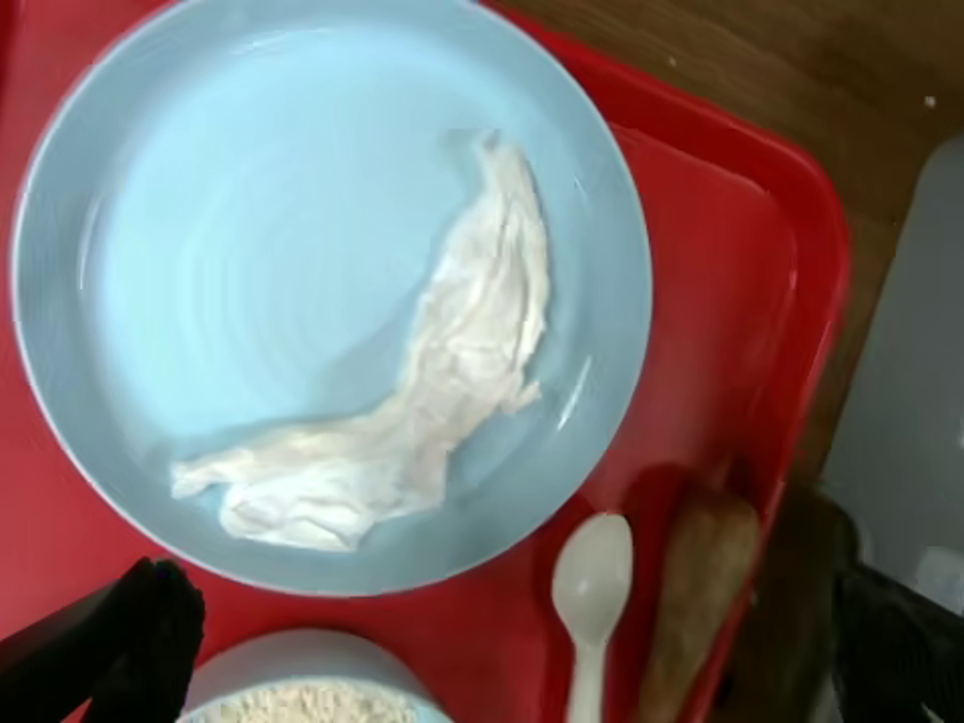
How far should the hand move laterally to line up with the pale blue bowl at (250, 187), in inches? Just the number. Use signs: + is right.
-3.0
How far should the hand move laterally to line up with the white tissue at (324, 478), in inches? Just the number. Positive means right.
-2.4
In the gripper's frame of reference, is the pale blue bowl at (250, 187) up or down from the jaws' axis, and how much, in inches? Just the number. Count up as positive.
1.3
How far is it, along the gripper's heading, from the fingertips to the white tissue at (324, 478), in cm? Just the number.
10.4
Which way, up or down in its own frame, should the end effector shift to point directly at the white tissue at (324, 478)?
down
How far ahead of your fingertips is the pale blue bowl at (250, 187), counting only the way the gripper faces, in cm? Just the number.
12.6
